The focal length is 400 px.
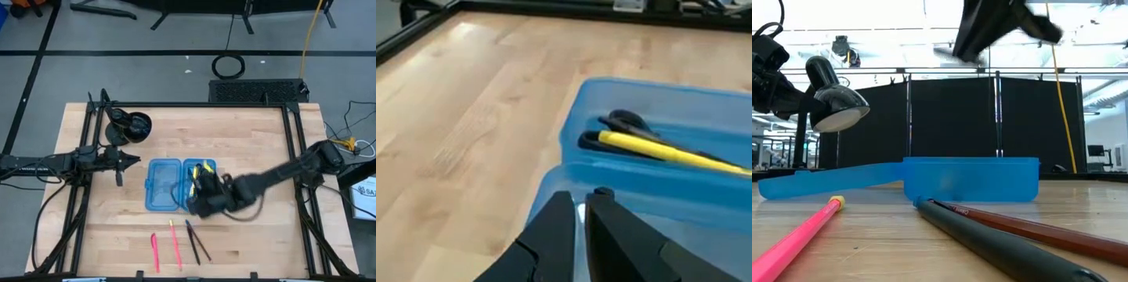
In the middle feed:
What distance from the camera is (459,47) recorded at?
0.59 m

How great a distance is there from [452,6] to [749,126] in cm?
56.3

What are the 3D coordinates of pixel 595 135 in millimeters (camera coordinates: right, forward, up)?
(28, 370, 5)

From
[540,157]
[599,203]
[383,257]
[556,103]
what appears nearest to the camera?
[599,203]

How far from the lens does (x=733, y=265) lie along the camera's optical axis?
10.43 inches

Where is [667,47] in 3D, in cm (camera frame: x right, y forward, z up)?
(15.3, 60.5, 13.9)

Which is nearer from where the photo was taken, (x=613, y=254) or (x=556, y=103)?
(x=613, y=254)

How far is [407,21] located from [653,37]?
17.19 inches

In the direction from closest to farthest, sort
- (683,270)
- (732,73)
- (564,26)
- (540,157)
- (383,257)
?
(683,270)
(383,257)
(540,157)
(732,73)
(564,26)

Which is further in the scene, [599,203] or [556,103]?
[556,103]

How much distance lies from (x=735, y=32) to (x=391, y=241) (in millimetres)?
613

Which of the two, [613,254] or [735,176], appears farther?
[735,176]

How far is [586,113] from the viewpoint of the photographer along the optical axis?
39.9cm

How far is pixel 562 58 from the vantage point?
56.1cm

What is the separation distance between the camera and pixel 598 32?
657 mm

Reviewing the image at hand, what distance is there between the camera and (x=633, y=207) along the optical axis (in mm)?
297

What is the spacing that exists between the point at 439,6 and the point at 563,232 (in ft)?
2.34

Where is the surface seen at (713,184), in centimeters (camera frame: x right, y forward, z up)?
(10.2, 28.5, -3.0)

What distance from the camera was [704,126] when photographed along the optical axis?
40.5 centimetres

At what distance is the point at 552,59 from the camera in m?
0.56

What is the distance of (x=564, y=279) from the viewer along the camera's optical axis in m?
0.06

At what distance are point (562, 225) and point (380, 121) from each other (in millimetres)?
377

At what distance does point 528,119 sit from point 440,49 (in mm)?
252
